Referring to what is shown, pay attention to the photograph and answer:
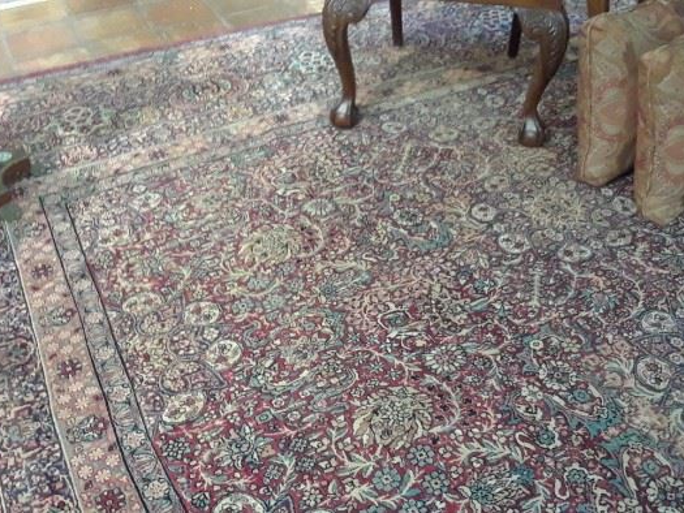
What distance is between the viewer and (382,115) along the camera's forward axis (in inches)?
91.4

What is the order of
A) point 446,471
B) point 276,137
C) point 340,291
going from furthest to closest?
point 276,137
point 340,291
point 446,471

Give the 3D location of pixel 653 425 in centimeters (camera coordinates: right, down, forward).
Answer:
(57, 31, 140)

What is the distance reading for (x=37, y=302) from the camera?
5.72 ft

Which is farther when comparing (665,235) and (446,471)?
(665,235)

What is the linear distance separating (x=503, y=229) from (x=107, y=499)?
107 centimetres

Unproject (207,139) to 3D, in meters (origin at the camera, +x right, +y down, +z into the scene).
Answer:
(-0.39, -0.34, 2.27)

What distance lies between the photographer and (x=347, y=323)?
1.65 meters

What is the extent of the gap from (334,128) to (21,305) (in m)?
1.00

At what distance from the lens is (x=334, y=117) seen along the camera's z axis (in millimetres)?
2276

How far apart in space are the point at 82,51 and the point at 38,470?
6.08 ft

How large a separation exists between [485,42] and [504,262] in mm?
1146

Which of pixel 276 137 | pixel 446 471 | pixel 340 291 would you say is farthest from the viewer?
pixel 276 137

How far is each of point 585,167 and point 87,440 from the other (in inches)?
53.0

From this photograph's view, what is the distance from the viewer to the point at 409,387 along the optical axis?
4.92 ft

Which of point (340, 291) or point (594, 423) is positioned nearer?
point (594, 423)

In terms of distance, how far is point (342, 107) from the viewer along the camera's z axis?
2.26 meters

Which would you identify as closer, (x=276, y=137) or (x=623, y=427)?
(x=623, y=427)

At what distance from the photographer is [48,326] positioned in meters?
1.68

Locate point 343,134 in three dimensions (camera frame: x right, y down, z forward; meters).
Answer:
(0.00, -0.35, 2.25)

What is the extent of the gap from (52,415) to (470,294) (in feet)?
2.92

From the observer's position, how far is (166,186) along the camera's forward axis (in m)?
2.09

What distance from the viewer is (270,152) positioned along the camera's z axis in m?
2.19
